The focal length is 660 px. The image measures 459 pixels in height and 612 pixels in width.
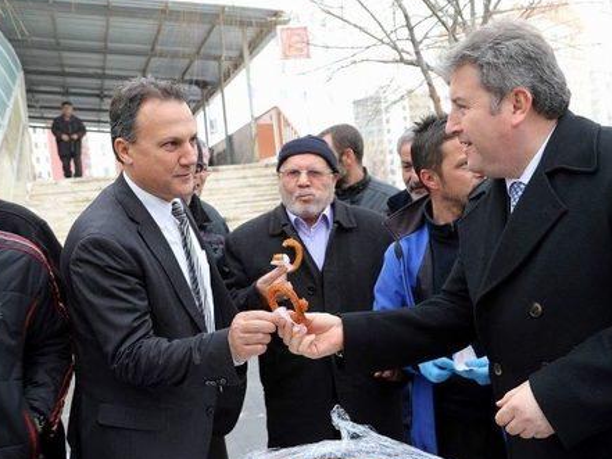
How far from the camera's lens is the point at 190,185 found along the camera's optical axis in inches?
96.8

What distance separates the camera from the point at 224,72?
66.8ft

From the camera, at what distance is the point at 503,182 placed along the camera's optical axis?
203 centimetres

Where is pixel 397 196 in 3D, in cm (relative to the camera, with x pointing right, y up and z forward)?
(61, 22, 443)

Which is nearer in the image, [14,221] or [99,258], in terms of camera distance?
[99,258]

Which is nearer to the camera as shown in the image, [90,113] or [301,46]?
[301,46]

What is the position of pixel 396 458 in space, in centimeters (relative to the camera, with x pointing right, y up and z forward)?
(24, -61, 176)

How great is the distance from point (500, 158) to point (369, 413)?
1.54 metres

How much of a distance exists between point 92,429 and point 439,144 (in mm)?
1737

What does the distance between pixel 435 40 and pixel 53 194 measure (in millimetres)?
9776

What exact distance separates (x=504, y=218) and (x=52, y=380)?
5.36ft

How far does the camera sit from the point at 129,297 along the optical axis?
2.10m

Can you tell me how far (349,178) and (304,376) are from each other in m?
2.46

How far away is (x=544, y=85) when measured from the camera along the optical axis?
1817 mm

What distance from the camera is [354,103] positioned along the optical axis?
929cm

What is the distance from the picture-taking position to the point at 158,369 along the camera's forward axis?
6.50ft

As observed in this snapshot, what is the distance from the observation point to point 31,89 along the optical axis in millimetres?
25296

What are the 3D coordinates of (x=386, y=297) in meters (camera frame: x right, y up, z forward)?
(0.35, -0.29, 2.85)

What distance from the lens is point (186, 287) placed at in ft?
7.50

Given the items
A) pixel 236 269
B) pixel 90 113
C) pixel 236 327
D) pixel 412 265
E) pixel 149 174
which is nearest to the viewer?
pixel 236 327

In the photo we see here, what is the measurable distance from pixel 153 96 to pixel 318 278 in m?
1.20

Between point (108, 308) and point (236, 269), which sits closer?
point (108, 308)

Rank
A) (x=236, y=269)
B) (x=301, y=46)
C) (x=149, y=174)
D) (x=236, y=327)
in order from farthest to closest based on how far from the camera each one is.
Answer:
(x=301, y=46)
(x=236, y=269)
(x=149, y=174)
(x=236, y=327)
